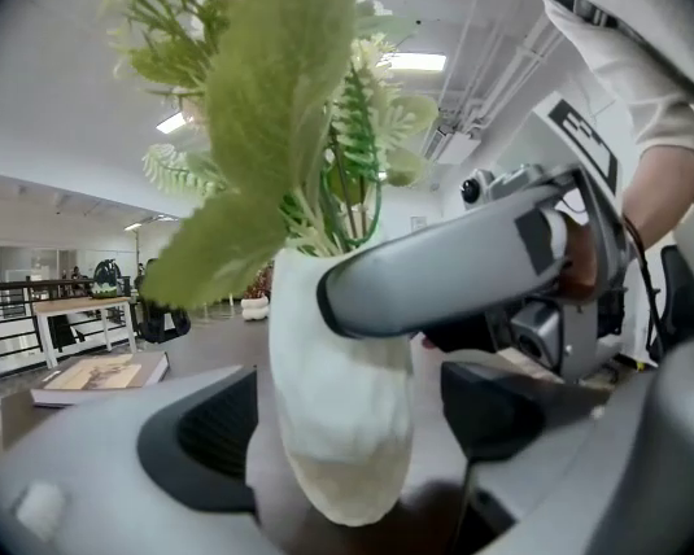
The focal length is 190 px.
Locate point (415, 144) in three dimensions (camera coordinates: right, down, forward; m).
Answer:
(1.374, -2.655, 3.298)

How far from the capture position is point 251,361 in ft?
1.187

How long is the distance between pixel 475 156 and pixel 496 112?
136.4 cm

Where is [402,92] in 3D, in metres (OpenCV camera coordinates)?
(0.754, -2.504, 1.962)

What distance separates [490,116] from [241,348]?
319.1 cm

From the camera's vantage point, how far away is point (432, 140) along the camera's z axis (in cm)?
260.8

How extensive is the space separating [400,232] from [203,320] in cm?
504.9

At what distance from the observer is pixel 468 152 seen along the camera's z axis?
2.636 m

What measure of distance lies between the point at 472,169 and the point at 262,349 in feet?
13.730

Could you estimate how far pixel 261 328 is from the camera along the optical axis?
0.586 meters

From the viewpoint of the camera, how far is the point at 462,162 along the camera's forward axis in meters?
3.270

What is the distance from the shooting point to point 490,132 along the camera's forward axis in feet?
7.087

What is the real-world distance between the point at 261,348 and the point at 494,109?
309.0 centimetres

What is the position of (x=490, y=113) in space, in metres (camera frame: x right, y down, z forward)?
(1.756, -1.985, 1.585)

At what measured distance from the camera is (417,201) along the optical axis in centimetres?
487.2

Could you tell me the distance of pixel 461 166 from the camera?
11.004ft

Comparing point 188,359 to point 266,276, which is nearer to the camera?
point 188,359

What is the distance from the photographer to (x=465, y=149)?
2.572 m

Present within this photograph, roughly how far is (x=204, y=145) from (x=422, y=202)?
202.43 inches
